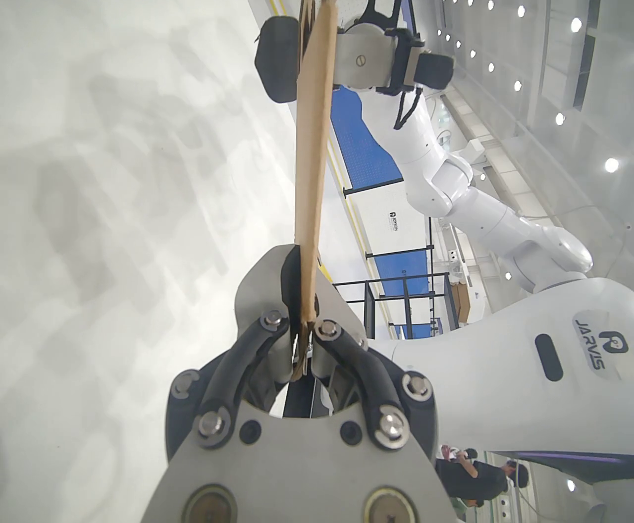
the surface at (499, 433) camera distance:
34.0 centimetres
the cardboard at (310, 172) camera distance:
9.1 centimetres
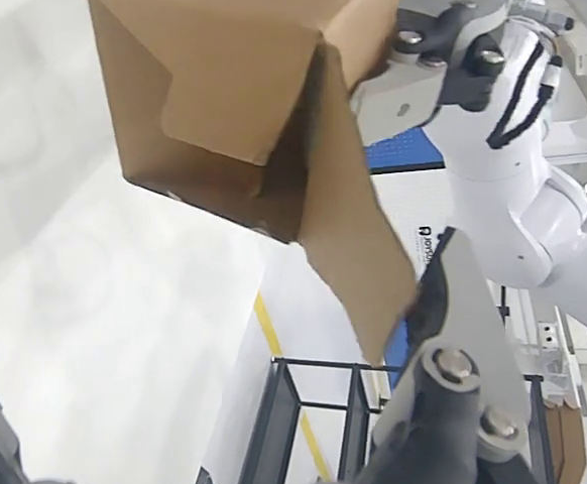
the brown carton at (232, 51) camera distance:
12.7 centimetres
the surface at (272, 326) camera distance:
248.3 centimetres
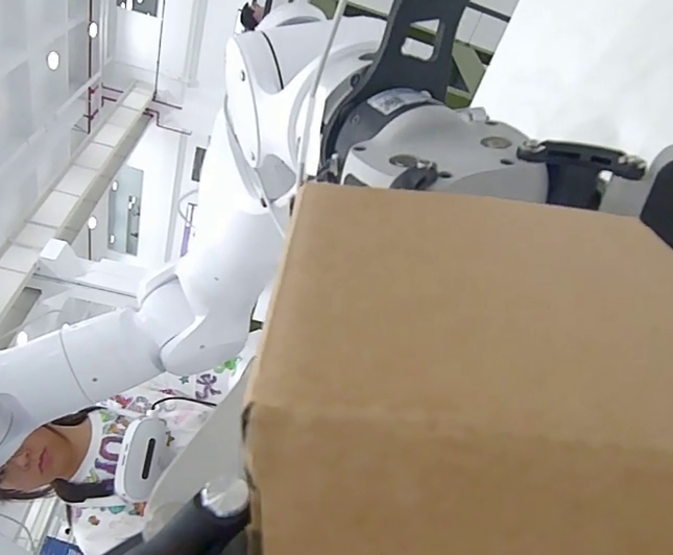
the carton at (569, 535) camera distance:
4.9 centimetres
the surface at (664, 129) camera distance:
29.4 centimetres
